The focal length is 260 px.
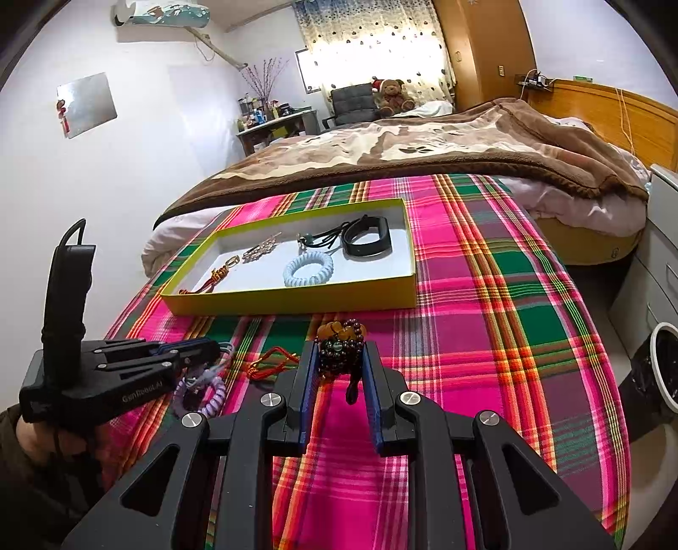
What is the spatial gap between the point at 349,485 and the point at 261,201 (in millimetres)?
516

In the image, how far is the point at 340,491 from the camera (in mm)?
108

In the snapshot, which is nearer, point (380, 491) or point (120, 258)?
point (380, 491)

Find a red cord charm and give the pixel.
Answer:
[271, 363]

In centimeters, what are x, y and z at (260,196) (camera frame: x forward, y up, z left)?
(65.6, 23.8, 20.6)

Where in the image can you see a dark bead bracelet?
(341, 346)

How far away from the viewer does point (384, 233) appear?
0.263 meters

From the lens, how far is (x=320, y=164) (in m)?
0.858

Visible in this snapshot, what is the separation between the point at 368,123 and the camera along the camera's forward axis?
156.3 centimetres

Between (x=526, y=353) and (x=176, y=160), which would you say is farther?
(x=176, y=160)

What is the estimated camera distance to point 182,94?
139.1 cm

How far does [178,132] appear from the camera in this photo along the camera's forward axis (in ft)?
4.753

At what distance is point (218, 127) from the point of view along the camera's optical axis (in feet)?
6.170

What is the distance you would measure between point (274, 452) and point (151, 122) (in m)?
2.039

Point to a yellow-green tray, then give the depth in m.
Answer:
(296, 298), 0.213 m

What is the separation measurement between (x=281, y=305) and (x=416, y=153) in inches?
32.38

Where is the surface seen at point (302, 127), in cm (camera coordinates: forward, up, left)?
(221.6, 153.8, 33.9)

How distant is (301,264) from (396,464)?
0.216 metres

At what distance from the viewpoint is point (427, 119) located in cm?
149.4

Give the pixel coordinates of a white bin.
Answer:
(665, 363)

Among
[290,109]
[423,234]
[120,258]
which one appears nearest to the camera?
[423,234]
